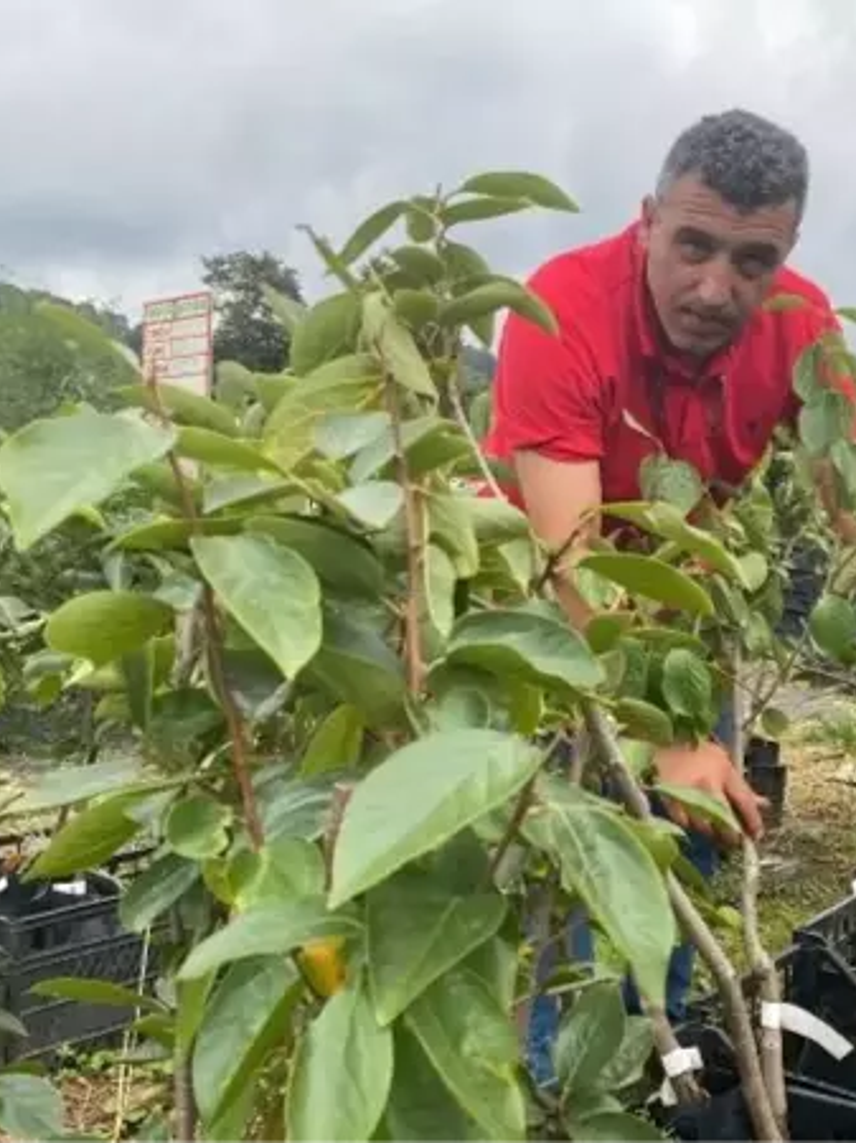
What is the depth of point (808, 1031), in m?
1.737
